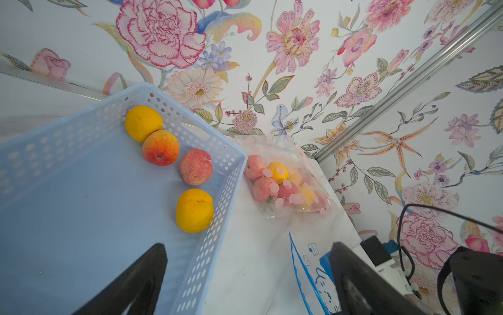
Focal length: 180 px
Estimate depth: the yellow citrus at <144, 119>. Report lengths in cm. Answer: 32.0cm.
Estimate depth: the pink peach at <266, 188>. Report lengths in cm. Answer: 41.2cm.
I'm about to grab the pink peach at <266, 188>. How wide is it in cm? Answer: 6.2cm.
